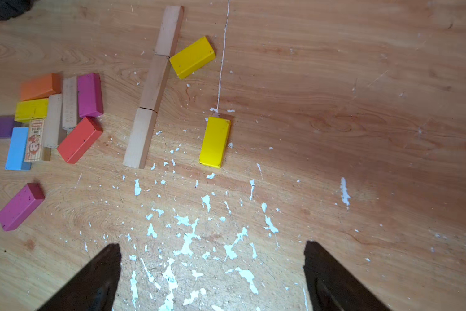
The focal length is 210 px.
[request] How far laterally do the gripper fingers have to travel to be aligned with the lone magenta block near (20,207), in mm? Just the number. Count right as positive.
[reply] -272
[request] In the approach direction, what's the distance between the fingertips and the lone magenta block near (20,207), in mm? Just the number.
[reply] 155
